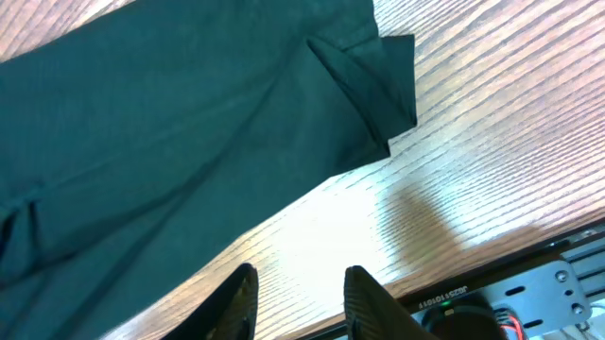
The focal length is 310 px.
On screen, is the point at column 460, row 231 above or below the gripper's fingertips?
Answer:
above
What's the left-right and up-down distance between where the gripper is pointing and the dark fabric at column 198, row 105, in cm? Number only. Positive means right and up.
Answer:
-8.5, 1.3
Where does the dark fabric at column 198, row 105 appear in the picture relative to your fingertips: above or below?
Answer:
above
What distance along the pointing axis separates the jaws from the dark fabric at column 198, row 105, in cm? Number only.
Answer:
18.2
